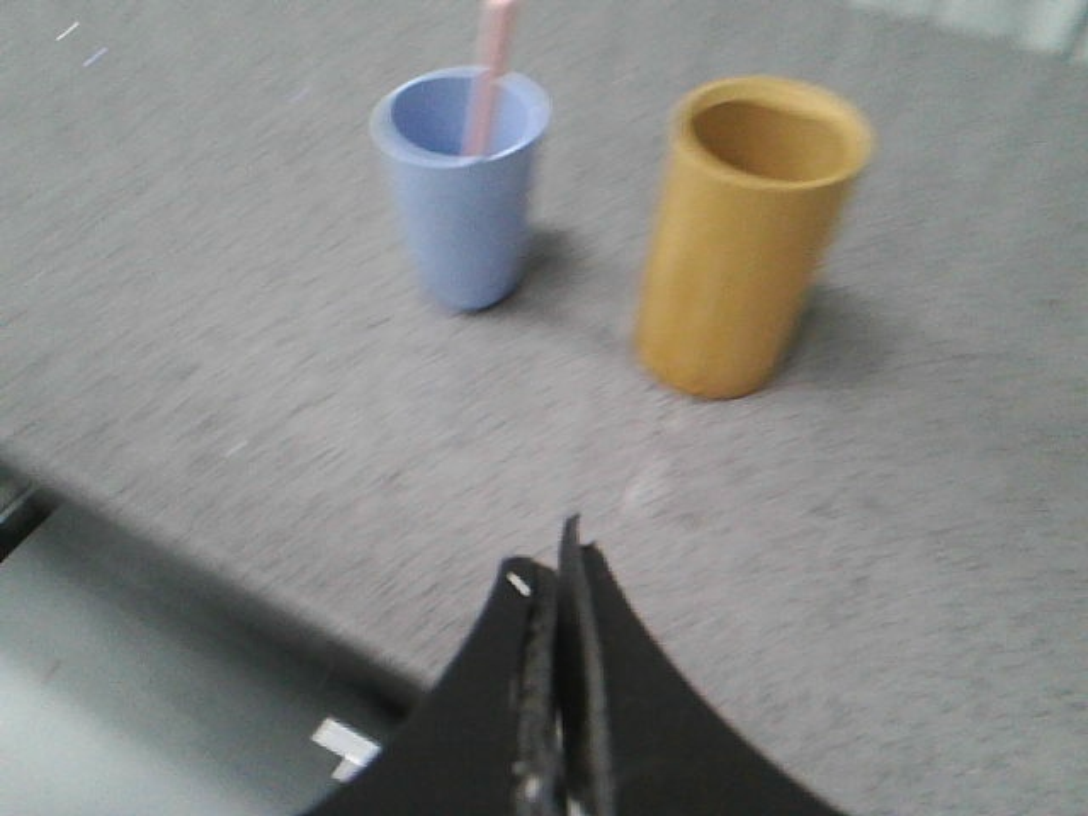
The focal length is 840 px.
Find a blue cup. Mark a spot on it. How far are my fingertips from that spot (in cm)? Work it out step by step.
Where the fingertips would meet: pixel (560, 618), depth ≈ 11.7 cm
Blue cup: pixel (463, 204), depth ≈ 39.1 cm
Ahead = object depth − fingertip depth = 39.1 − 11.7 = 27.4 cm
Right of the fingertips ≈ -3.8 cm
Down from the fingertips ≈ -11.8 cm
Total distance = √(ahead² + right² + down²) = √(27.4² + (-3.8)² + (-11.8)²) = 30.1 cm
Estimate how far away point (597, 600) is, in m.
0.097
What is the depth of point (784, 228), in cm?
34.0
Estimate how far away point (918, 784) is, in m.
0.309
